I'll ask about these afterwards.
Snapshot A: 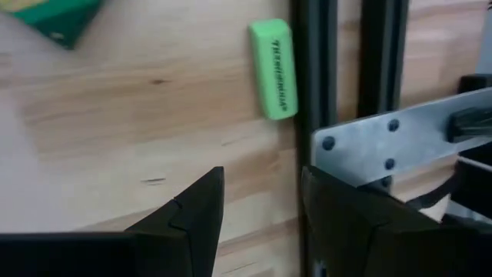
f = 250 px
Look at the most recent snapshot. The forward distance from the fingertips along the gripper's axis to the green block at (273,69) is 5.9cm.
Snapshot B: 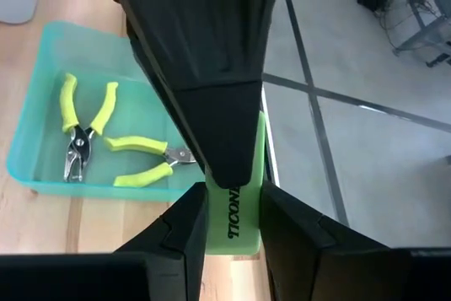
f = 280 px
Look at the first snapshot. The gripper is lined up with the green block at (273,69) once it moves 0.7cm right and 4.1cm up.
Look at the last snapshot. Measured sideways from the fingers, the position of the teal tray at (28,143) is 19.1cm left.
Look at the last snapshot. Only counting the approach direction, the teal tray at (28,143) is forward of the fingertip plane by 15.9cm.
